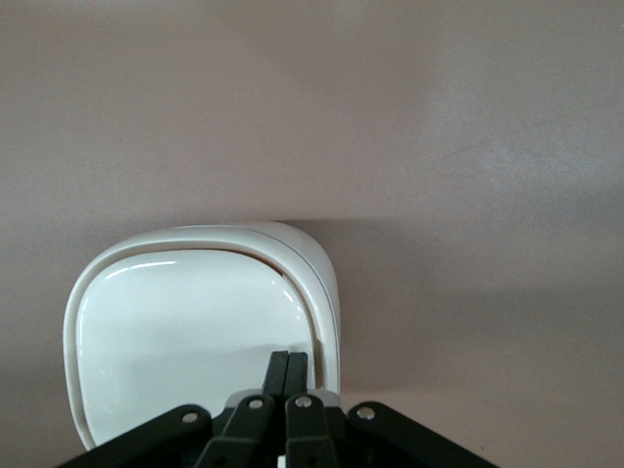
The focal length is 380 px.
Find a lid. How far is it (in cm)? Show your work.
Pixel: (178, 327)
Edges: (77, 359), (303, 304)
Span in the image = sqrt((303 - 77)**2 + (359 - 304)**2) = 233 px
Real span ~ 10.9 cm
Distance from the camera = focal length * real span / span in the image = 380 * 10.9 / 233 = 17.8 cm
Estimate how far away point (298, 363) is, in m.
0.139
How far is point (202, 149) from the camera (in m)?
0.300
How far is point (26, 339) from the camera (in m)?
0.332
